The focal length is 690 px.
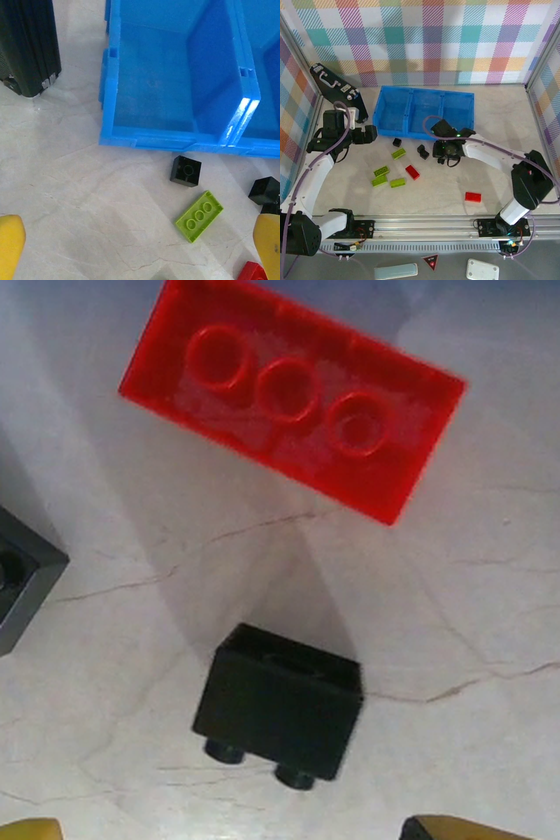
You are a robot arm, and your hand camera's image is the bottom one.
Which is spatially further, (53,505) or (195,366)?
(53,505)

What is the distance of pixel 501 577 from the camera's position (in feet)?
0.537

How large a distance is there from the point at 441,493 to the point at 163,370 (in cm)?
6.9

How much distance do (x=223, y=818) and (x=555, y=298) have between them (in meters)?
0.145

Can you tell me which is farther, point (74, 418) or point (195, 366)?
point (74, 418)

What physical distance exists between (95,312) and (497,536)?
0.109 m

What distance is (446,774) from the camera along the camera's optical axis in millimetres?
168

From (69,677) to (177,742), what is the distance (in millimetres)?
33

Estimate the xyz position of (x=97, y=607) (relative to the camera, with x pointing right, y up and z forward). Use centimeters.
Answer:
(-4.7, -1.2, 17.2)

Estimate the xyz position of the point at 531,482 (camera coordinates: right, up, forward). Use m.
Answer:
(0.056, 0.017, 0.162)

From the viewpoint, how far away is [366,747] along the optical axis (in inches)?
6.67

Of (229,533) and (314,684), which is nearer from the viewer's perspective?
(314,684)

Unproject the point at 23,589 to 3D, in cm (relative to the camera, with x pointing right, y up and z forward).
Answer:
(-5.9, -0.7, 15.4)

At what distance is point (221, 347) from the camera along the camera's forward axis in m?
0.145

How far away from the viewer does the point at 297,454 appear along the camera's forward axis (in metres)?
0.146

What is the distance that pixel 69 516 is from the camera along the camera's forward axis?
0.562ft

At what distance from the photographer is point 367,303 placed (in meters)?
0.162

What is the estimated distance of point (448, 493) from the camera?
16.3cm

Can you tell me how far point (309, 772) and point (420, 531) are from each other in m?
0.062

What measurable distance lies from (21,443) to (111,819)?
101 mm

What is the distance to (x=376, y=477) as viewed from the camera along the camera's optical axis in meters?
0.145
